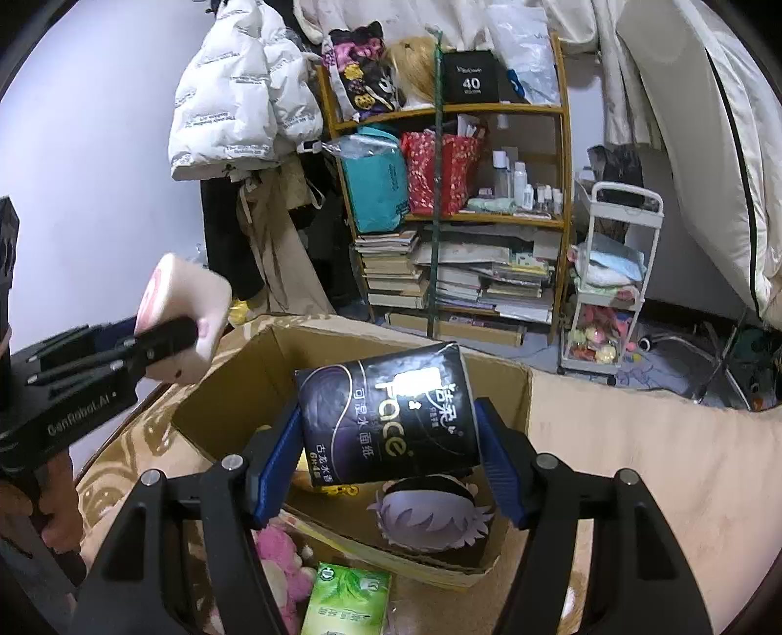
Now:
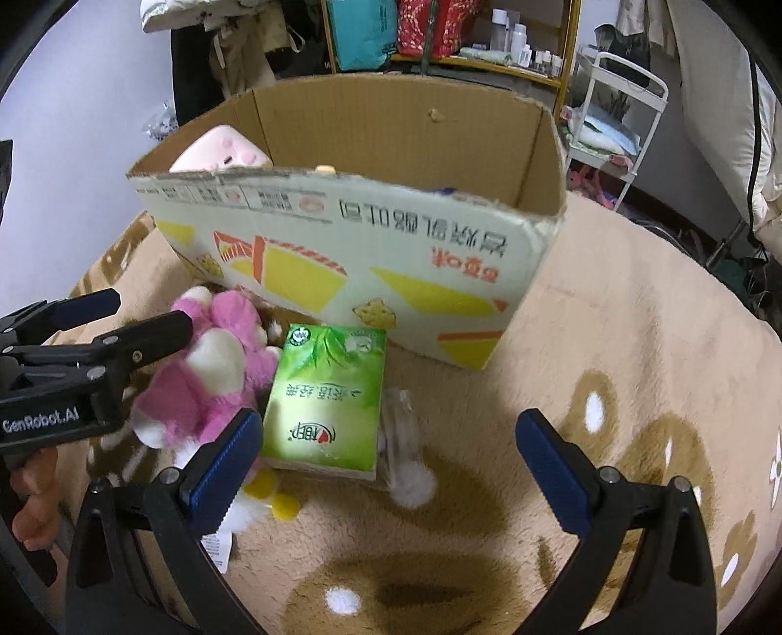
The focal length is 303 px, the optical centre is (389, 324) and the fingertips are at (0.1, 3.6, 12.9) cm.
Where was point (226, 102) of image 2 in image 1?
[247, 338]
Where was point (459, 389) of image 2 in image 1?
[448, 602]
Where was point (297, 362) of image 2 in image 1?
[326, 593]
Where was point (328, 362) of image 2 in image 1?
[348, 595]
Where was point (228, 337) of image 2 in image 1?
[273, 568]
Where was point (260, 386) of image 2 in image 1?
[299, 600]
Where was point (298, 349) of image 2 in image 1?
[326, 584]
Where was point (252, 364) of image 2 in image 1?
[292, 585]
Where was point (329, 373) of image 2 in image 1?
[348, 603]
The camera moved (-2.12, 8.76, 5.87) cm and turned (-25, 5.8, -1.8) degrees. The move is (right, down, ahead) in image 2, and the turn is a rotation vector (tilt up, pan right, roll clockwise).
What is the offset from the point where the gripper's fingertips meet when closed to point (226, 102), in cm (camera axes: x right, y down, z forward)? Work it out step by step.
Same point in image 1: (247, 338)
Lens distortion: too large to triangulate
Estimated depth ≈ 17.0 cm
Right of the camera ≈ -13.5 cm
Down from the camera ≈ -18.3 cm
From the fingertips = (right, down, depth) − fingertips = (-13.5, -18.3, 17.0) − (0.1, 3.6, 12.9) = (-13.6, -21.9, 4.1) cm
If I closed now, would that point be between the fingertips? no
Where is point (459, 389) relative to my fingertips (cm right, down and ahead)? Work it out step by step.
Same point in image 1: (448, 602)
Lens distortion: too large to triangulate
Estimated depth ≈ 16.9 cm
Right of the camera = (x − centre x) × depth / focal length = (459 − 389) × 16.9 / 303 = 3.9 cm
Down from the camera = (y − centre y) × depth / focal length = (389 − 324) × 16.9 / 303 = 3.6 cm
From the fingertips = (right, down, depth) − fingertips = (3.9, 3.6, 16.9) − (0.1, 3.6, 12.9) = (3.8, 0.0, 4.0) cm
If I closed now, would that point be between the fingertips? no
